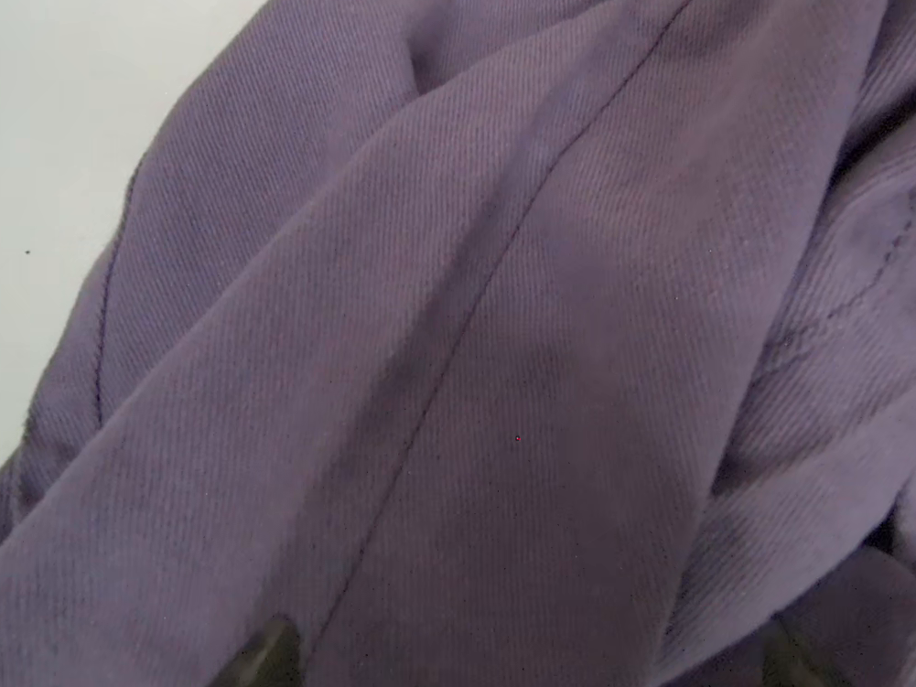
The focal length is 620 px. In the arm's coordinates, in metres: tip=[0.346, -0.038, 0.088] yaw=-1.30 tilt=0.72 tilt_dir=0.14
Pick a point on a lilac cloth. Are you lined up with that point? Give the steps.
Lilac cloth: pixel (769, 281)
Going straight down, the gripper lands at: (493, 562)
Offset right in the picture: about 0.042 m
Offset up in the picture: about 0.053 m
Picture right, in the arm's axes = (cos(yaw), sin(yaw)) = (cos(-1.30), sin(-1.30)) = (0.267, -0.964)
Picture up, in the arm's axes = (-sin(yaw), cos(yaw)) = (0.964, 0.267)
Move = offset right * picture right + offset up * picture up = 0.042 * (0.267, -0.964) + 0.053 * (0.964, 0.267) = (0.062, -0.026) m
New position = tip + move = (0.346, -0.038) + (0.062, -0.026) = (0.408, -0.064) m
Distance to move = sqrt(0.062^2 + (-0.026)^2) = 0.067 m
Lined up (within 0.02 m)? 0.067 >= 0.02, so no
